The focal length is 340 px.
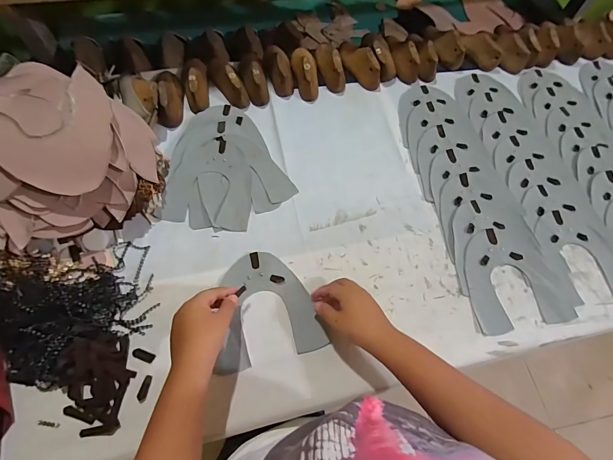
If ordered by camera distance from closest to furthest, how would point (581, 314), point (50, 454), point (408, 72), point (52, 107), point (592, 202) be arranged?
point (50, 454) → point (52, 107) → point (581, 314) → point (592, 202) → point (408, 72)

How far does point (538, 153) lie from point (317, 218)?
0.468 meters

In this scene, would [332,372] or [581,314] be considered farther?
[581,314]

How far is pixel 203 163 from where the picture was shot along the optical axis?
0.610m

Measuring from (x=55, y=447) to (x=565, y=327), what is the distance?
28.01 inches

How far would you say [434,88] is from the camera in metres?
0.740

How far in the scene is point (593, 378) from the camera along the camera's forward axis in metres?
1.242

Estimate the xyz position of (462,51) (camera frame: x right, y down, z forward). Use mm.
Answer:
(337, -384, 738)

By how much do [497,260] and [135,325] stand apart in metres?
0.568

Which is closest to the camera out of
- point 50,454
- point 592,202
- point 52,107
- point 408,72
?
point 50,454

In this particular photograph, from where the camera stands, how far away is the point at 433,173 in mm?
641

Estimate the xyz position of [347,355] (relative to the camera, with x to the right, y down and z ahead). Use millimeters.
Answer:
(56, 172, 468)

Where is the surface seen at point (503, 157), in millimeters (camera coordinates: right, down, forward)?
(383, -140, 666)

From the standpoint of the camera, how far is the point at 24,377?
1.449 feet

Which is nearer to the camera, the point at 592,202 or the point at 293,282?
the point at 293,282

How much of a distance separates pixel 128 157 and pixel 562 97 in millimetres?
877

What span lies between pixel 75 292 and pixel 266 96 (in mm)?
480

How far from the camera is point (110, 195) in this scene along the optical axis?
1.645ft

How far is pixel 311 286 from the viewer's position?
1.729 ft

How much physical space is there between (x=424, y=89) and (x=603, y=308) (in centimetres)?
51.5

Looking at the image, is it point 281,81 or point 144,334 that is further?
point 281,81

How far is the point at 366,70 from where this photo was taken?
70.9 cm

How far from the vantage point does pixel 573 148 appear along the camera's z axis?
68.5 cm
